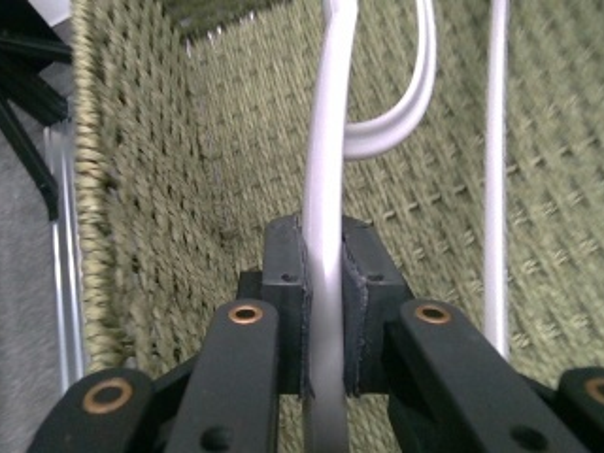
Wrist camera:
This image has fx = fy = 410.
### checking depth order, pixel <57, 319> or pixel <497, 70> nearer the camera? Tell me briefly.
Should be pixel <497, 70>.

### How far does pixel <206, 116> lie from the point of view of this shot? Tell me briefly.
Around 25.6 cm.

### What's the range from the camera to pixel <42, 61>? Tell me briefly.
Approximately 106.5 cm.

### Report the depth value at pixel <59, 72>. Tell me briefly.
Approximately 113.6 cm.

